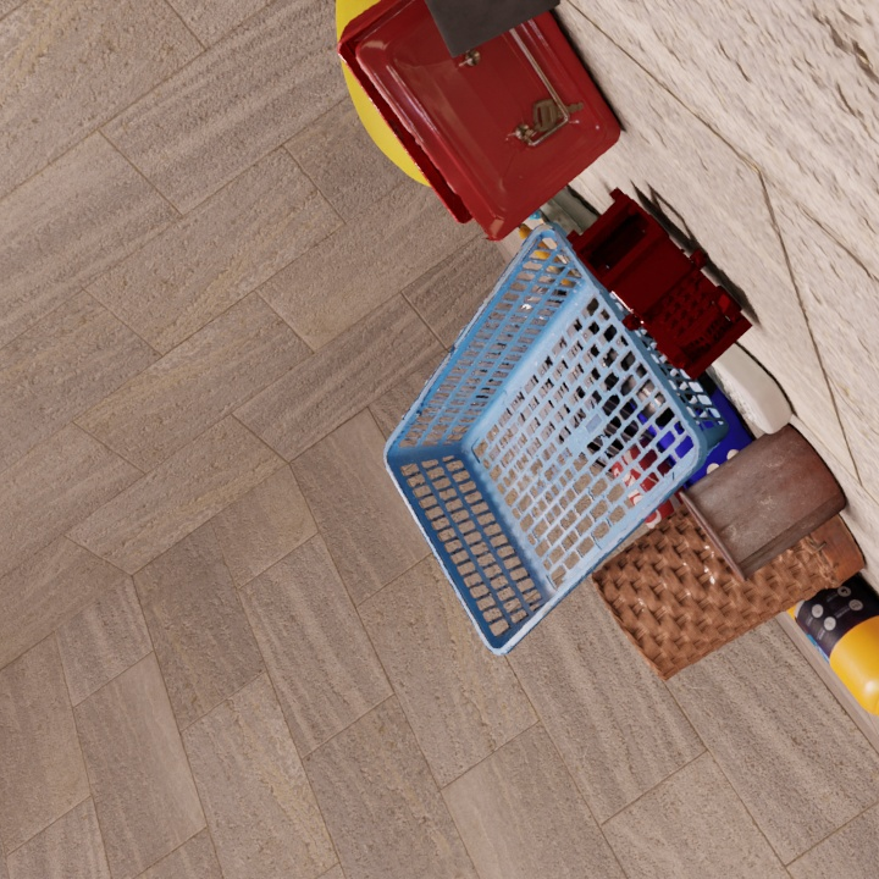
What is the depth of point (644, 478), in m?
1.11
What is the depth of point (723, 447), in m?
1.10
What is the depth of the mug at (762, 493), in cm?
92.7
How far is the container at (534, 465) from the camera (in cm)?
104.8
